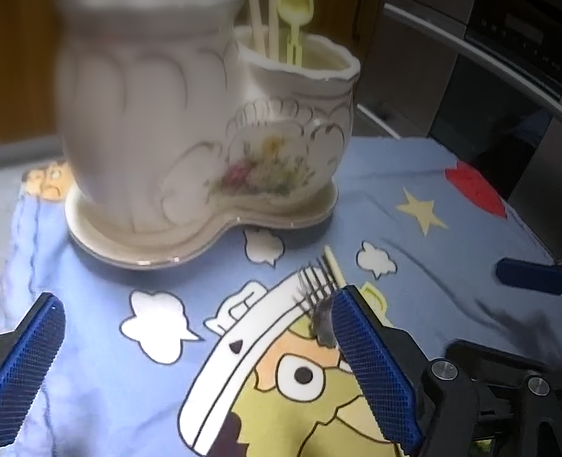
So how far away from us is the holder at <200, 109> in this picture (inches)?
roughly 5.7 inches
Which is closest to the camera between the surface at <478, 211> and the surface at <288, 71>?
the surface at <288, 71>
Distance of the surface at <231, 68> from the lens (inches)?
roughly 6.0 inches
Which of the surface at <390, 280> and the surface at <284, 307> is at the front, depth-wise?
the surface at <284, 307>
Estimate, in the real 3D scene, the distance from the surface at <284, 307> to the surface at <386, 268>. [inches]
roughly 3.4 inches
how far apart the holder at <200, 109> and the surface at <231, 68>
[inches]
roughly 1.0 inches
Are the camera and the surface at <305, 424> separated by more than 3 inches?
yes
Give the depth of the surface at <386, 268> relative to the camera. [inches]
roughly 10.4 inches
